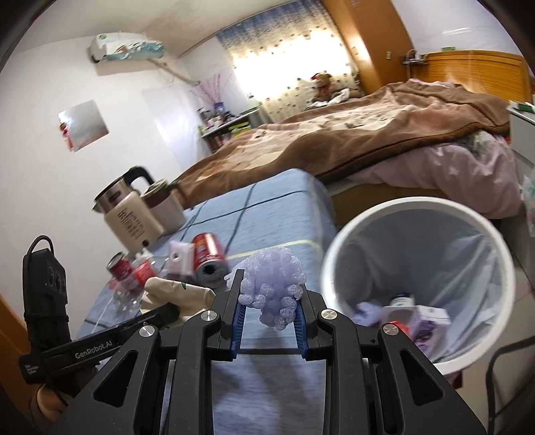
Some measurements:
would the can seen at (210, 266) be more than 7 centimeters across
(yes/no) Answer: No
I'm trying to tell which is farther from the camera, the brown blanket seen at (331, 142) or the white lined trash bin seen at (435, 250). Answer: The brown blanket
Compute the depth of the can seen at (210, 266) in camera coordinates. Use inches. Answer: 10.5 inches
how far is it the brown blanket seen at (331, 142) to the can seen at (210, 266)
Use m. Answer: 0.543 meters
